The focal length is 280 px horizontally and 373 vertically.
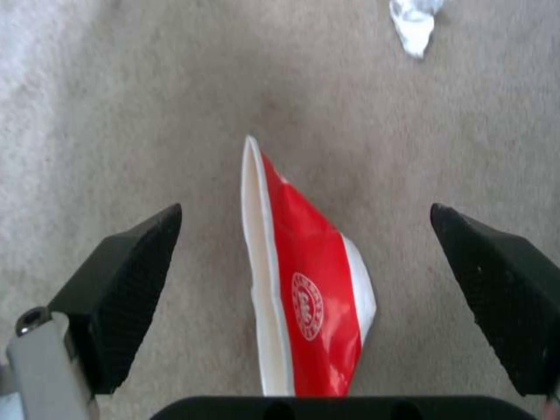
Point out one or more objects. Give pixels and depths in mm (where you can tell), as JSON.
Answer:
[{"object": "carpet", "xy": [116, 87], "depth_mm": 332}, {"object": "red-and-white packet", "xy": [309, 291]}, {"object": "white crumpled scrap", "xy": [416, 21], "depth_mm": 294}]

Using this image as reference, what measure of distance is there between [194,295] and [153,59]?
21.5cm

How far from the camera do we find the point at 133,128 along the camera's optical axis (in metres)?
0.320

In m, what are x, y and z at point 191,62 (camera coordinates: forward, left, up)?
(0.327, 0.102, 0.129)

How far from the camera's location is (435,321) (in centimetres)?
24.9

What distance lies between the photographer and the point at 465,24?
293mm

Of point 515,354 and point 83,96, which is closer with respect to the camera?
point 515,354

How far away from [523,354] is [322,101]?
25.3cm

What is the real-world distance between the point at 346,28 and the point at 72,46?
1.087 feet

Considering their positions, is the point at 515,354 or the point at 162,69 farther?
the point at 162,69

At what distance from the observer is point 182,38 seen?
33.4 centimetres

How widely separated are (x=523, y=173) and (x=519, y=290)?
0.825 ft

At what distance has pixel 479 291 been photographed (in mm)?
92

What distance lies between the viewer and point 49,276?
0.297 metres

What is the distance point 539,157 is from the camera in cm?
26.4

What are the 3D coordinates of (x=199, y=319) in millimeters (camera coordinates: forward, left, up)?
(272, 77, -78)

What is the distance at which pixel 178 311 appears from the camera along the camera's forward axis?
0.899 feet

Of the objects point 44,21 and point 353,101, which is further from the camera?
point 44,21
